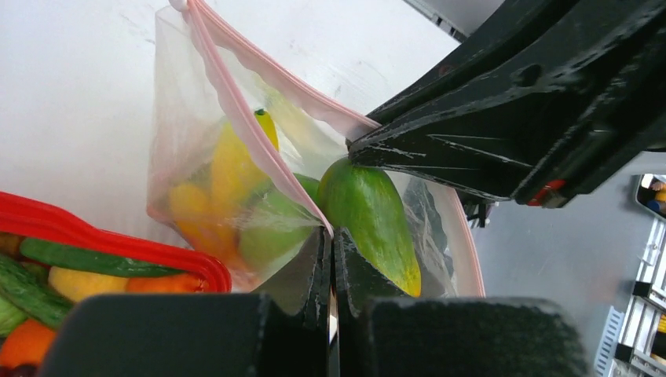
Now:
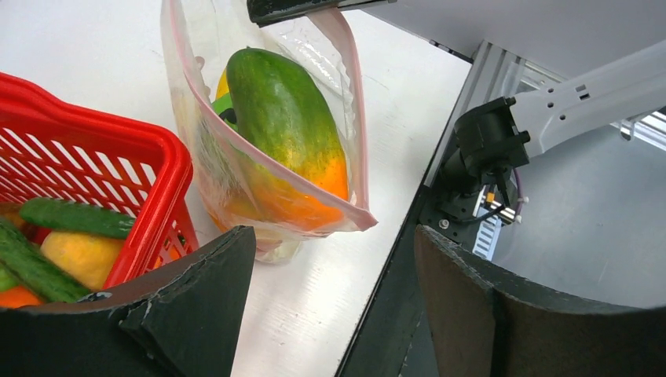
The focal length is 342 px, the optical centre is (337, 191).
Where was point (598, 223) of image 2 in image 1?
[551, 224]
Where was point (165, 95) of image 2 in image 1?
[146, 81]
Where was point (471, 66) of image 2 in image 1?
hidden
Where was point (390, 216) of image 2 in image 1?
hidden
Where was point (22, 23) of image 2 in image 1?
out of view
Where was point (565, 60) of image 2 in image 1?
hidden
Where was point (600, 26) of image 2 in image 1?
hidden
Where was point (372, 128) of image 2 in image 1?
hidden
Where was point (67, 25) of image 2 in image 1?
out of view
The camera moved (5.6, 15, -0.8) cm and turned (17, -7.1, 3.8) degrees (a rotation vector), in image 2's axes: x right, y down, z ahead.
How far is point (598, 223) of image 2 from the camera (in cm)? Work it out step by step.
In image 1: (551, 224)
Lens distortion: small
Corrected for the turn = (551, 224) rotated by (-17, 7.1, -3.8) degrees = (641, 323)
Parallax in y = 323 - 223 = 100 px
Pixels from centre = 323 - 191 = 132 px
Depth = (focal length * move down - pixels from centre * move ahead) / parallax = (342 * 15 - 132 * (-0.8)) / 100 = (5130 - (-105.6)) / 100 = 5235.6 / 100 = 52.4 cm
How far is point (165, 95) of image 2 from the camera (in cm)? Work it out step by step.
In image 1: (146, 81)
Lens distortion: small
Corrected for the turn = (146, 81) rotated by (-17, 7.1, -3.8) degrees = (202, 199)
Parallax in y = 199 - 95 = 104 px
Pixels from centre = 199 - 191 = 8 px
Depth = (focal length * move down - pixels from centre * move ahead) / parallax = (342 * 15 - 8 * (-0.8)) / 104 = (5130 - (-6.4)) / 104 = 5136.4 / 104 = 49.4 cm
